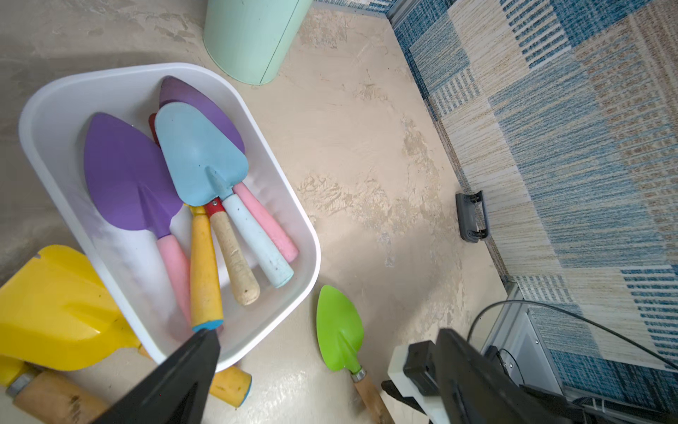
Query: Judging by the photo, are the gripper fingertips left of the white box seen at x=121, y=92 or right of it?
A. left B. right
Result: B.
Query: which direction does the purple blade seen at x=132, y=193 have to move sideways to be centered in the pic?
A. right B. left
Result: A.
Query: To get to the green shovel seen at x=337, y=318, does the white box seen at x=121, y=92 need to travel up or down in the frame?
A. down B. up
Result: A.
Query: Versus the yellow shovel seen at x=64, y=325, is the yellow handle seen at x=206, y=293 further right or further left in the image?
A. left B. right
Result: B.
